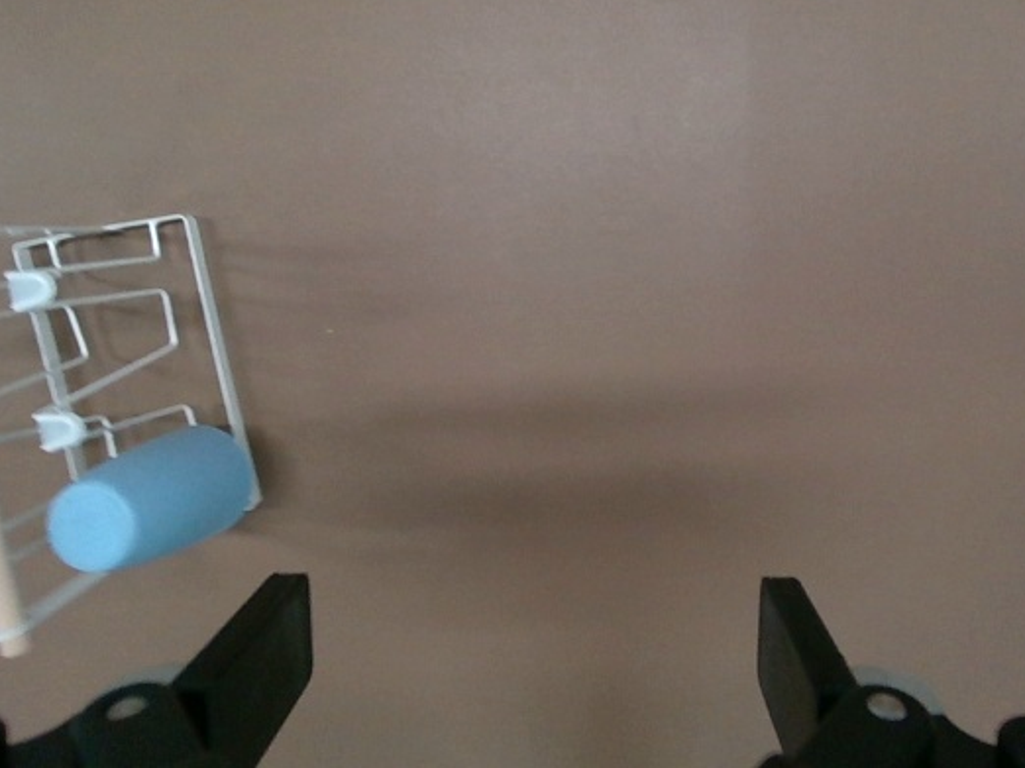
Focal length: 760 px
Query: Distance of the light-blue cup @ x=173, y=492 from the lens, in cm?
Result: 46.1
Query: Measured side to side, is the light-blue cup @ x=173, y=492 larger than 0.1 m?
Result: Nope.
